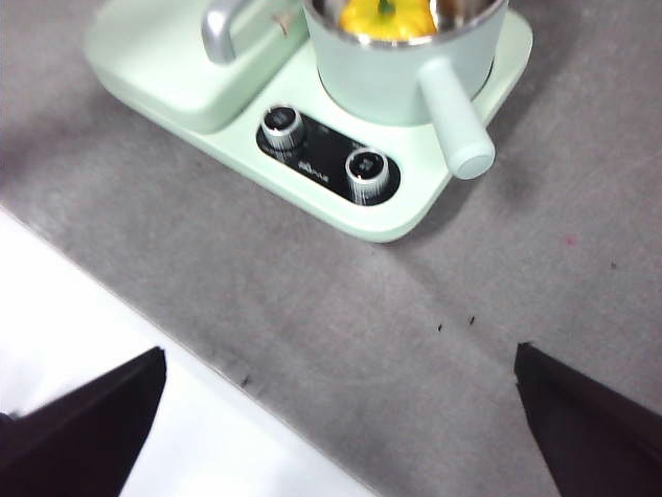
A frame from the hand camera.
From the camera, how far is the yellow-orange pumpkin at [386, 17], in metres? Approximately 0.371 metres
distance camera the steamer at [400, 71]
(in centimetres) Approximately 33.4 centimetres
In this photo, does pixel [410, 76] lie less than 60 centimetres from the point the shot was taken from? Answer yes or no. Yes
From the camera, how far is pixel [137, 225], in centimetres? Approximately 45.1 centimetres
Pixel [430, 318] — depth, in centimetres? Approximately 37.7 centimetres
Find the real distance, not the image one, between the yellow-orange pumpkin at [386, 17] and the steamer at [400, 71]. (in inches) Approximately 2.7 inches
